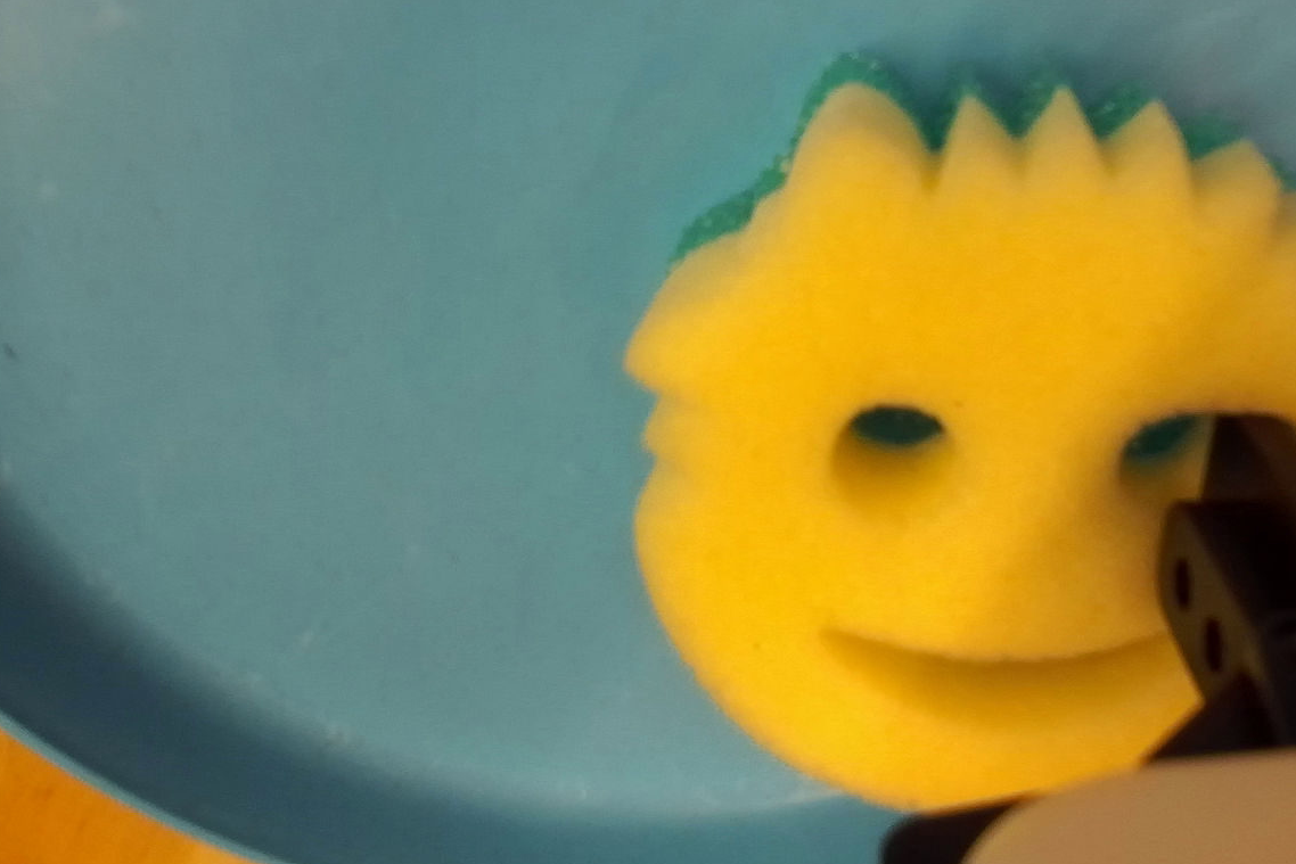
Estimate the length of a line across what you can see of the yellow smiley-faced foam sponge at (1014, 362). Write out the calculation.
Actual size ~ 9.5 cm
Opposite edges: (758, 740), (1176, 125)
Apparent size = sqrt((1176 - 758)**2 + (740 - 125)**2) = 744 px
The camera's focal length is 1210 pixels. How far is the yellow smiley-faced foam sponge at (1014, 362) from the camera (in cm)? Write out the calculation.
Distance = focal length * actual size / apparent size = 1210 * 9.5 / 744 = 15.5 cm
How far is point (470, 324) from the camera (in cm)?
17.6
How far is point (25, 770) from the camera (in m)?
0.22
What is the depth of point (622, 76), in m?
0.16
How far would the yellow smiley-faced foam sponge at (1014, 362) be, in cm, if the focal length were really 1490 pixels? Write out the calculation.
Distance = focal length * actual size / apparent size = 1490 * 9.5 / 744 = 19.0 cm
